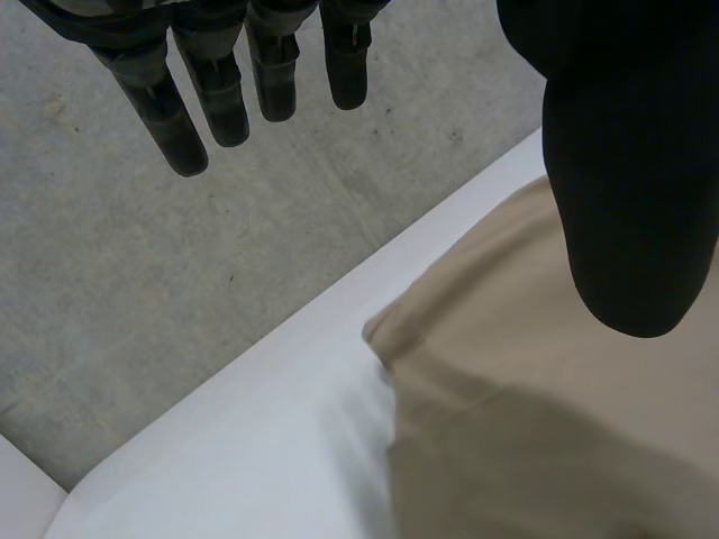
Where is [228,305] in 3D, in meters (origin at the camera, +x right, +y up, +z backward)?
(-0.194, -0.048, -0.648)

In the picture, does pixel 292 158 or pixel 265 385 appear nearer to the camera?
pixel 265 385

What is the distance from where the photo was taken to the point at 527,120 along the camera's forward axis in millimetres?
755

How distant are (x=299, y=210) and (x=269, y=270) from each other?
100 mm

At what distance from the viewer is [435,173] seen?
71.7 centimetres

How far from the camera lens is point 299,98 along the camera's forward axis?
2.101 ft

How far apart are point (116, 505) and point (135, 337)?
8.88 inches

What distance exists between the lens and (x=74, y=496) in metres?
0.565

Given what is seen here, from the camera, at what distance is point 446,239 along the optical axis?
545mm

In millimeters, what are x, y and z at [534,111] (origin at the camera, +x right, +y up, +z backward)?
(300, 279, -757)

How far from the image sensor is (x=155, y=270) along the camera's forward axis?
0.613 meters

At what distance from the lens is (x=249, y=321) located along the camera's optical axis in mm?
659

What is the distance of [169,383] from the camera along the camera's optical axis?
2.089ft

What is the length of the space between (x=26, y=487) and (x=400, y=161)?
2.208ft

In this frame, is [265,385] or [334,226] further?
[334,226]

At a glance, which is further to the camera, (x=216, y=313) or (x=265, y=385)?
(x=216, y=313)

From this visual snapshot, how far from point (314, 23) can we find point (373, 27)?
9.1cm

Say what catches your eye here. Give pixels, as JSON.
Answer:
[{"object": "cloth", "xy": [540, 438]}]
